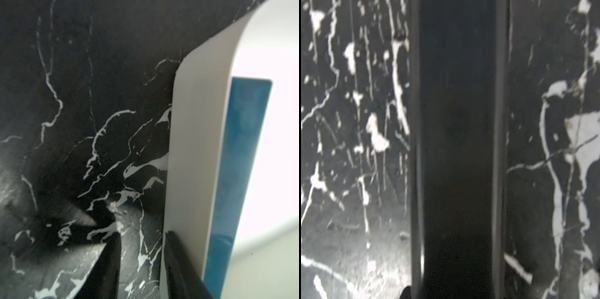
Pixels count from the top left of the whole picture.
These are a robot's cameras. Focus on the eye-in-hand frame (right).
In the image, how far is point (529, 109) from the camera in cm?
9.9

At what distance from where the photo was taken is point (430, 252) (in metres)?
0.07

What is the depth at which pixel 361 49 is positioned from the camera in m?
0.11

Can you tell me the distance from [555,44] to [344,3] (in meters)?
0.08

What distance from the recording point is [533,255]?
0.333 ft

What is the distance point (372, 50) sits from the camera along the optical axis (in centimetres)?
10.7

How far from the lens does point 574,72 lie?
3.78 inches

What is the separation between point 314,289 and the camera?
0.385 feet

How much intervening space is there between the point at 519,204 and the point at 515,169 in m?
0.01

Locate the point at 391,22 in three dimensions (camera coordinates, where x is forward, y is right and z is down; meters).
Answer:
(0.105, -0.023, -0.047)

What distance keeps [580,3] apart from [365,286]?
134 millimetres

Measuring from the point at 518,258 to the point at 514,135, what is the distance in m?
0.04

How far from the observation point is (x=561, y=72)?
0.317 feet

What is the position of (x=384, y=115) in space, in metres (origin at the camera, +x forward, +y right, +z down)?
(0.108, -0.026, -0.013)
